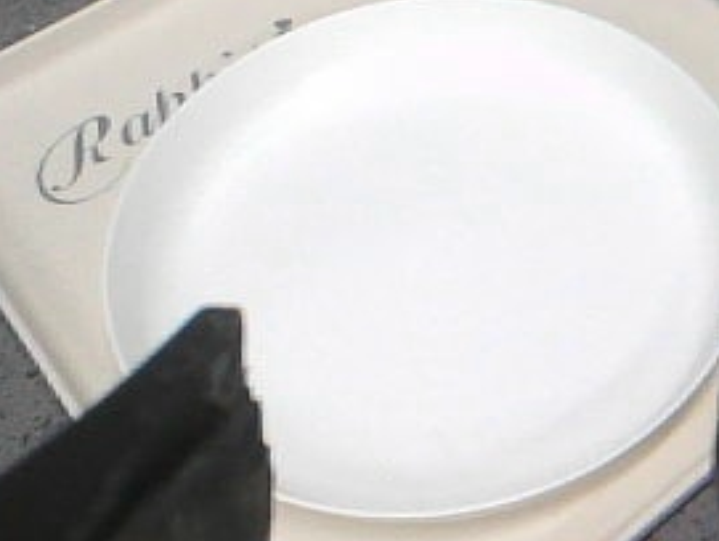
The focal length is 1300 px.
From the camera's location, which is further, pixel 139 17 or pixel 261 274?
pixel 139 17

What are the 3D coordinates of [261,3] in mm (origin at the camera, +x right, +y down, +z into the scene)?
(-35, -94, 460)

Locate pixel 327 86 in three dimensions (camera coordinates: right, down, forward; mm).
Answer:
(-11, -59, 420)

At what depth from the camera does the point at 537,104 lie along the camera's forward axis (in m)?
0.405

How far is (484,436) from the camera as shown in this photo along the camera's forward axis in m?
0.341

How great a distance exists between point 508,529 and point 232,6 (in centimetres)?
22.2

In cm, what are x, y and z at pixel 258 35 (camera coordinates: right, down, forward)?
(-3.5, -8.1, 45.1)

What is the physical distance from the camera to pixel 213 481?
102mm

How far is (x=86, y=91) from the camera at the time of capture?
17.57 inches

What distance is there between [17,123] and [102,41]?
0.137 ft

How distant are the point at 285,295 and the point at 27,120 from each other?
0.123 metres

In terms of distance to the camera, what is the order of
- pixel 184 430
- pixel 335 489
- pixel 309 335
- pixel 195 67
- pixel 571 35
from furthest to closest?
pixel 195 67
pixel 571 35
pixel 309 335
pixel 335 489
pixel 184 430

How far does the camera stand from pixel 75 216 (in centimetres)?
41.3

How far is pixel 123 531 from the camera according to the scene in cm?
8.7

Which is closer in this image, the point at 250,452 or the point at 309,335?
the point at 250,452

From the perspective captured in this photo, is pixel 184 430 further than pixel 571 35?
No

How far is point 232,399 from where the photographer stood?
4.20 inches

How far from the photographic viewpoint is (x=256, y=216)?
0.398m

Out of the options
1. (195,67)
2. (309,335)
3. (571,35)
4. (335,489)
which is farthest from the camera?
(195,67)

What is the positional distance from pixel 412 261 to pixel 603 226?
0.056 meters

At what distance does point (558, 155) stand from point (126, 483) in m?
0.315

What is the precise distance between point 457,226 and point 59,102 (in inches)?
5.89

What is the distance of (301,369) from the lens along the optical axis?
36.3cm
